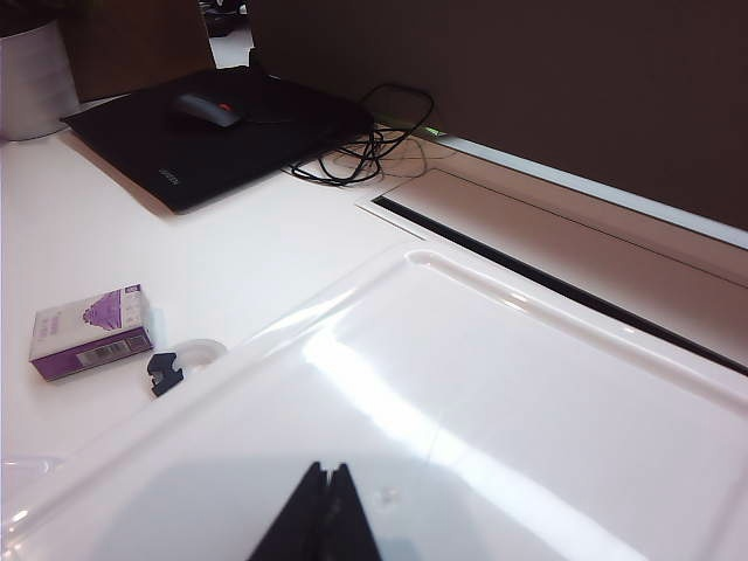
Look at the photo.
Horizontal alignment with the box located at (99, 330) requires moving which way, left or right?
Pretty sure it's left.
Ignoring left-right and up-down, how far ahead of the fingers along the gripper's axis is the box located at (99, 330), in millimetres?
It's 227 mm.
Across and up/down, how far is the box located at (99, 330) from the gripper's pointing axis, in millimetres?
Move 188 mm to the left and 139 mm down.
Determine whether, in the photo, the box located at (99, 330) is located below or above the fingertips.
The box located at (99, 330) appears above the fingertips in the photo.
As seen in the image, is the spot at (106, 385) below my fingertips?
No.
